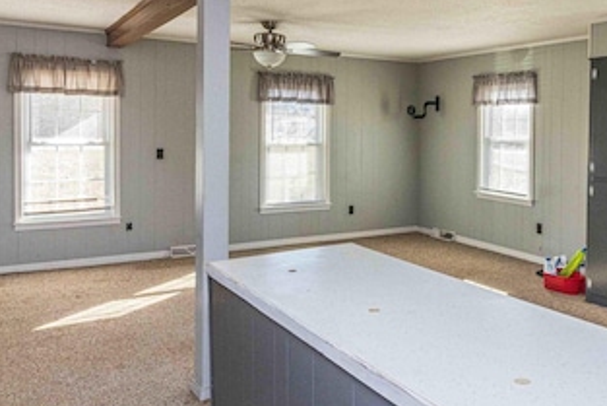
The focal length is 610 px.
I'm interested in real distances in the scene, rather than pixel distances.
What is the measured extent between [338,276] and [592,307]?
128 inches

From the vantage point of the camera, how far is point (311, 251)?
2.81m

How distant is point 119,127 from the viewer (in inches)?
252

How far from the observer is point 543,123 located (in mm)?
5976

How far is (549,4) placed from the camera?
13.5ft

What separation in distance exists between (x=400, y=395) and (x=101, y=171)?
18.5 ft

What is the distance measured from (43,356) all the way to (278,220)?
3.55m

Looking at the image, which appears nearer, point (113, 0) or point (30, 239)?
point (113, 0)

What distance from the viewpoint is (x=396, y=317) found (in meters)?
1.76

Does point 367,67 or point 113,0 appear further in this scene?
point 367,67

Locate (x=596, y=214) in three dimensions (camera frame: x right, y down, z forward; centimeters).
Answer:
(239, 10, 467)

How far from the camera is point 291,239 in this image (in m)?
7.37

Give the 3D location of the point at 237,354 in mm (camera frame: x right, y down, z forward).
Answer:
(-229, 556, 2379)

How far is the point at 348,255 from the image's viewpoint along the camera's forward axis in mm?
2692

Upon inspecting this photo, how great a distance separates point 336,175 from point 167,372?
4.15 meters

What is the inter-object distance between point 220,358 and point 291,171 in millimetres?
4851

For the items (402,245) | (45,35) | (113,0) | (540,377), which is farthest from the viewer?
(402,245)

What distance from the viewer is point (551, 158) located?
5916 mm

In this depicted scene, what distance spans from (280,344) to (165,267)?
4.56 meters

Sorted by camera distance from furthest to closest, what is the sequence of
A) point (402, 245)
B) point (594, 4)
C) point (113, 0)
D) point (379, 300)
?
point (402, 245)
point (113, 0)
point (594, 4)
point (379, 300)

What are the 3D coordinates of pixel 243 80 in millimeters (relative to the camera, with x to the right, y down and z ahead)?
(-641, -1381, 6905)

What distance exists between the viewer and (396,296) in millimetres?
1991
